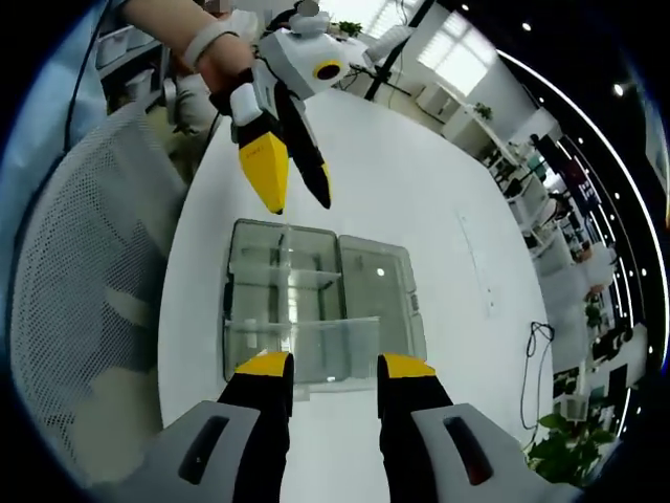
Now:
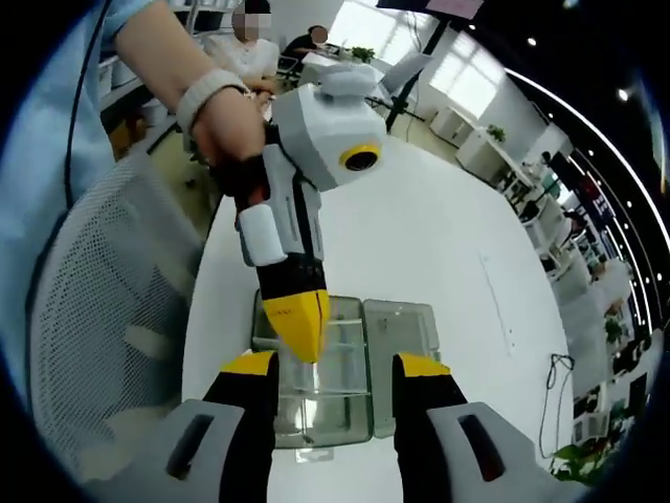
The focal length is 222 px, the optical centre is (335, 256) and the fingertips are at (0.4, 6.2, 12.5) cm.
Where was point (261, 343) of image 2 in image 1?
[237, 269]
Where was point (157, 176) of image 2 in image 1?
[150, 124]
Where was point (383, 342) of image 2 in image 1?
[359, 279]
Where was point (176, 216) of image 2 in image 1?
[163, 163]
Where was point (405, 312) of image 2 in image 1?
[381, 253]
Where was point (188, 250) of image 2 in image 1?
[172, 198]
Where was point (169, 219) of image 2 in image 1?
[156, 167]
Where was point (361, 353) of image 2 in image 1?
[336, 285]
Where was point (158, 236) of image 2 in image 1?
[144, 186]
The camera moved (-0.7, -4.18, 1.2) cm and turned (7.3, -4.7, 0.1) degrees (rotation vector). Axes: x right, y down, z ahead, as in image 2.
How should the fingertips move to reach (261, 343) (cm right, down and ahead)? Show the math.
Match in image 1: (237, 269)
Lens distortion: too large to triangulate
Depth by eye ≈ 18.4 cm
Right of the camera ≈ -6.8 cm
Down from the camera ≈ 8.0 cm
From the fingertips = (right, down, depth) - fingertips = (-6.8, 8.0, 18.4) - (0.4, 6.2, 12.5) = (-7.2, 1.8, 5.9) cm
Would the fingertips close on that exact spot? no
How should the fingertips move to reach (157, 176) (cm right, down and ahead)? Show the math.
Match in image 1: (150, 124)
Lens distortion: too large to triangulate
Depth by eye ≈ 16.5 cm
Right of the camera ≈ -18.7 cm
Down from the camera ≈ -8.3 cm
From the fingertips = (right, down, depth) - fingertips = (-18.7, -8.3, 16.5) - (0.4, 6.2, 12.5) = (-19.1, -14.5, 4.0) cm
Would the fingertips close on that exact spot? no
